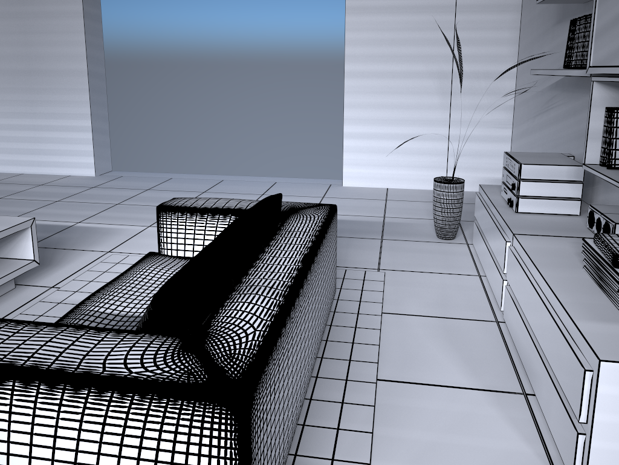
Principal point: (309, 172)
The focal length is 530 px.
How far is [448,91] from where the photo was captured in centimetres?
528

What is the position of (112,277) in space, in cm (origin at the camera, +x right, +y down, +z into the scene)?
(-117, 62, 315)

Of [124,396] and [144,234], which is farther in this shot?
[144,234]

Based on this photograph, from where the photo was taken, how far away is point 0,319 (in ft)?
4.76

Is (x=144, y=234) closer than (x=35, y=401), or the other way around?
(x=35, y=401)

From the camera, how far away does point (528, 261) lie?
224 centimetres

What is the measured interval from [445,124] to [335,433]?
4.00m

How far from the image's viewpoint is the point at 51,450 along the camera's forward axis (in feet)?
4.01

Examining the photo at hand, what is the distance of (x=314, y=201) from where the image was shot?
500 centimetres

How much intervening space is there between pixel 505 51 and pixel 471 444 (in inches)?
164

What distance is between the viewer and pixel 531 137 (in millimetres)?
4507

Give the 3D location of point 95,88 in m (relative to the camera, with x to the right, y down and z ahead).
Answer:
(-2.42, -0.96, 6.04)

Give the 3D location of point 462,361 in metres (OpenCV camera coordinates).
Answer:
(0.65, 0.80, 2.27)

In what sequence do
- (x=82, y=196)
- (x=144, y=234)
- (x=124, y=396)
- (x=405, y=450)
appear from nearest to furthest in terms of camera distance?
1. (x=124, y=396)
2. (x=405, y=450)
3. (x=144, y=234)
4. (x=82, y=196)

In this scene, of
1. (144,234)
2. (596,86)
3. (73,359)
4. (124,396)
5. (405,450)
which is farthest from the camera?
(144,234)

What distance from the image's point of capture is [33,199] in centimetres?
502

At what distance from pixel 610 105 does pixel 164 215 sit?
211 cm

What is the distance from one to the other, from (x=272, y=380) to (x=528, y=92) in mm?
4085

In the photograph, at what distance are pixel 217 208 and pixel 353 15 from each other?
3.33 meters

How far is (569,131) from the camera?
3508mm

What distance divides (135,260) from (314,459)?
210 cm

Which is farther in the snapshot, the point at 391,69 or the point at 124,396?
the point at 391,69

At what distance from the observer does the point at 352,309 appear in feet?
9.01
